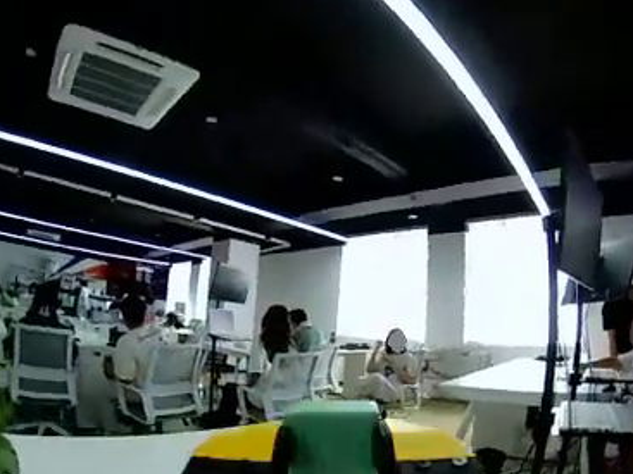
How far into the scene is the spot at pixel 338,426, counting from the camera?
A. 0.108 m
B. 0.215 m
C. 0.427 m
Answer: A.
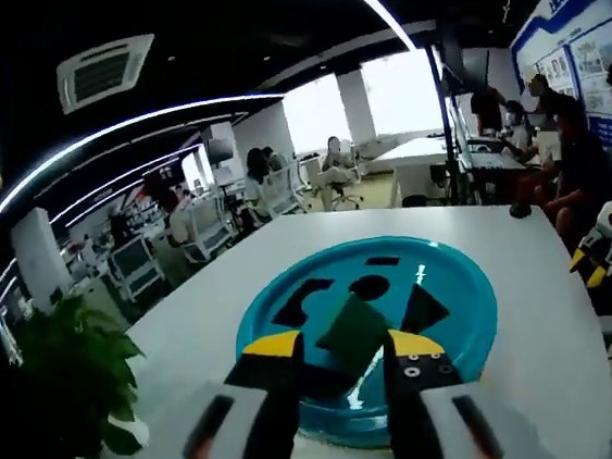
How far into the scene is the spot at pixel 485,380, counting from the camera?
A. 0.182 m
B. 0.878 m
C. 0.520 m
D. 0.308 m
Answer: A.
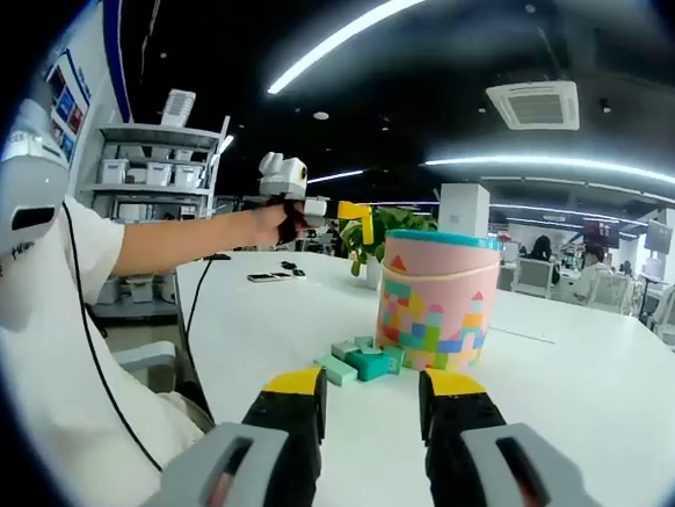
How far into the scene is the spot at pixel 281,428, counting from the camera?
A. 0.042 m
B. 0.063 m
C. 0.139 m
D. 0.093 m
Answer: B.
